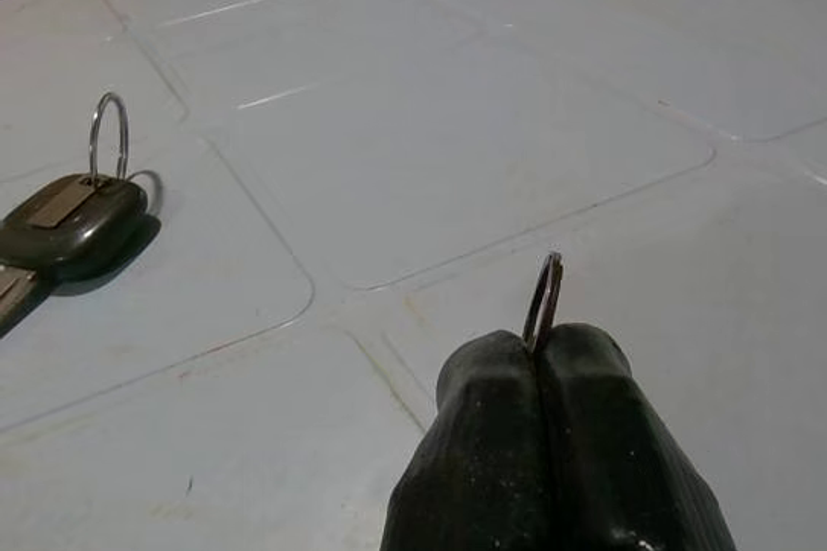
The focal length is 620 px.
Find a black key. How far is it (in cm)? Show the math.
Position in the image: (70, 224)
Edge pixels: (34, 194), (115, 261)
Span in pixels = sqrt((115 - 34)**2 + (261 - 194)**2) = 105 px
Real span ~ 2.8 cm
Distance from the camera = focal length * real span / span in pixels = 620 * 2.8 / 105 = 16.5 cm
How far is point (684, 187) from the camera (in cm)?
15.7
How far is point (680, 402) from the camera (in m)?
0.113
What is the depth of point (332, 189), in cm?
17.4
